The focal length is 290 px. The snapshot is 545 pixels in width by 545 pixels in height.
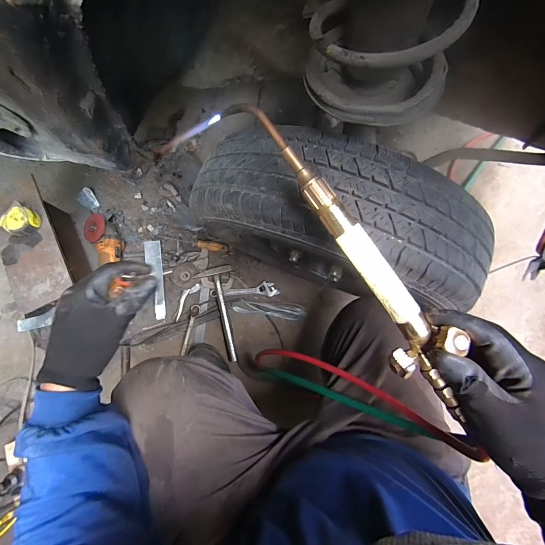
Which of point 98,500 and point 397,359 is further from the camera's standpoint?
point 98,500

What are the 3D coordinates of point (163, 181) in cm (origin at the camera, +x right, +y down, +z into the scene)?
(-34.9, -29.6, 92.8)

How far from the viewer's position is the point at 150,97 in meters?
0.52

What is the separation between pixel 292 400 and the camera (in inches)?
34.56

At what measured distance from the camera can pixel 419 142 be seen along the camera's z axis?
1002 millimetres

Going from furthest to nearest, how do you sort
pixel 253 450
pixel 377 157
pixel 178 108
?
pixel 178 108
pixel 253 450
pixel 377 157

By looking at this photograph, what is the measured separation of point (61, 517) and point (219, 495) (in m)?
0.17

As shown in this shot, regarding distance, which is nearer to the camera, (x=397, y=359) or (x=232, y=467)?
(x=397, y=359)

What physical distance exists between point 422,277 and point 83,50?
0.43 metres

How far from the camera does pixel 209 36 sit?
48.7 centimetres

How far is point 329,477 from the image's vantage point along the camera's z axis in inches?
14.67

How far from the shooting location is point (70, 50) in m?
0.27

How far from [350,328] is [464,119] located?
16.86 inches

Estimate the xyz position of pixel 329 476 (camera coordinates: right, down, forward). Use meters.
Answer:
(0.069, 0.246, 0.374)

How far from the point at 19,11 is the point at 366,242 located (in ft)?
1.06

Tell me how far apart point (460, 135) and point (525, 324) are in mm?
664

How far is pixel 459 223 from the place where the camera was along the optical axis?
347mm

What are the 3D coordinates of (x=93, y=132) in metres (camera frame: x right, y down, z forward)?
(-0.241, -0.190, 0.389)

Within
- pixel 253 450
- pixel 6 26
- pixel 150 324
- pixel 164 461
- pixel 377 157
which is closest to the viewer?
pixel 6 26

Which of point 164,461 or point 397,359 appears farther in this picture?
point 164,461

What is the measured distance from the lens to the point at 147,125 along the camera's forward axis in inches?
39.82

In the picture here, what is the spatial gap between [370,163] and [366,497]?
0.36m

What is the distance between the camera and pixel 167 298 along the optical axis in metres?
0.92
